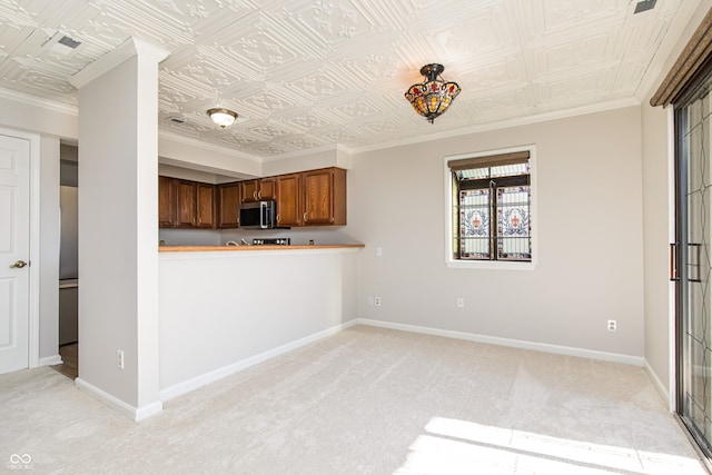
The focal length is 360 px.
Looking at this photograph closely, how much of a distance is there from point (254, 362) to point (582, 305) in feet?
10.4

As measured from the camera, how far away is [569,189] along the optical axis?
352 centimetres

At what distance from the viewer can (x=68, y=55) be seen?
2.40m

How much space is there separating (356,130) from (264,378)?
9.11 ft

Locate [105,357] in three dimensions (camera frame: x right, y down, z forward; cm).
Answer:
(-177, 85, 253)

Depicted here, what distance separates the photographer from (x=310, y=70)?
8.79 ft

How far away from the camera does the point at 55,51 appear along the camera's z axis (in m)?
2.36

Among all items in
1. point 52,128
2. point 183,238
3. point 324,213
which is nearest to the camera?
point 52,128

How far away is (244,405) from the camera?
2.47 meters

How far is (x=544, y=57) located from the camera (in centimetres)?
250

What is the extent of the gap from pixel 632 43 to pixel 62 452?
415 cm

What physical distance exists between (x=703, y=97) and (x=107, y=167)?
3.69m

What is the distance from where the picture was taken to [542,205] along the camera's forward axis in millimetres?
3654

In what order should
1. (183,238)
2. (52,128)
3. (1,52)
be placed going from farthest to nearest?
(183,238)
(52,128)
(1,52)

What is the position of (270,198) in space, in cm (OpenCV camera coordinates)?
(-128, -58, 537)

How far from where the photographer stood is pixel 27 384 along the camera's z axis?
9.27 ft

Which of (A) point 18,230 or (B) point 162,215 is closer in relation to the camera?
(A) point 18,230

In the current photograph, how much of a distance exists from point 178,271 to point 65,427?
3.66 ft

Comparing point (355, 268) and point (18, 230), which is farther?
point (355, 268)

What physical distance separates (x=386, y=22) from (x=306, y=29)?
1.59 ft

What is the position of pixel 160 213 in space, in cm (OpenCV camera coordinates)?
(-288, -36, 527)

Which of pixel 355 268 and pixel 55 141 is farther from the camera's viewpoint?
pixel 355 268

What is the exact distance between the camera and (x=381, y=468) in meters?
1.79
